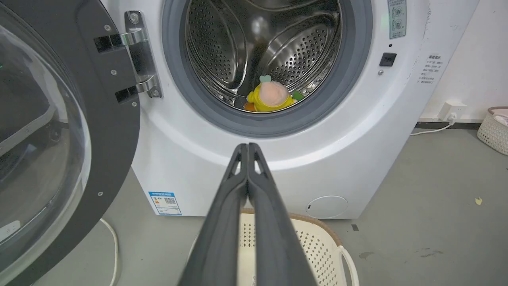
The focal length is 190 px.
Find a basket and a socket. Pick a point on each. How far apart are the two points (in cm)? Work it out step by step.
Basket: at (325, 251), depth ≈ 43.6 cm
Socket: at (454, 106), depth ≈ 90.0 cm
Gap in the image plane ≈ 92.9 cm
Depth gap = 90.0 - 43.6 = 46.4 cm
Straight-line distance = √(gap in the image plane² + depth gap²) = √(92.9² + 46.4²) = 103.8 cm
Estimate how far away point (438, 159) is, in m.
0.81
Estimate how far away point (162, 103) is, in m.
0.38
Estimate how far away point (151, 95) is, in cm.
36.6
